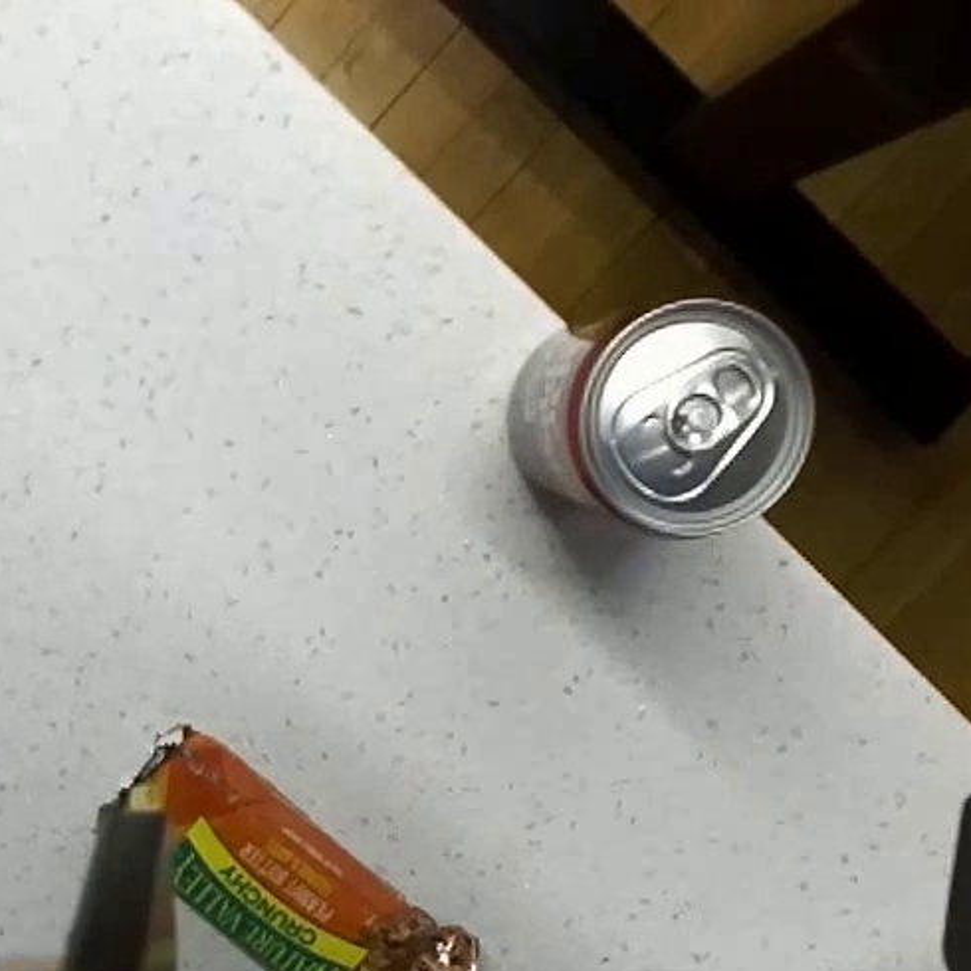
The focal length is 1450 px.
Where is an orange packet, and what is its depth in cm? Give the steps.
Position in the image: (272, 884)
Endpoints: (240, 948), (335, 841)
Size in the image = √((335 − 240)² + (948 − 841)²) = 143 px
True size ≈ 4.3 cm
Depth = focal length × true size / size in the image = 1450 × 4.3 / 143 = 43.6 cm
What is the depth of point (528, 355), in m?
0.43
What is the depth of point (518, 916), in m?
0.47
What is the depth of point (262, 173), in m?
0.42
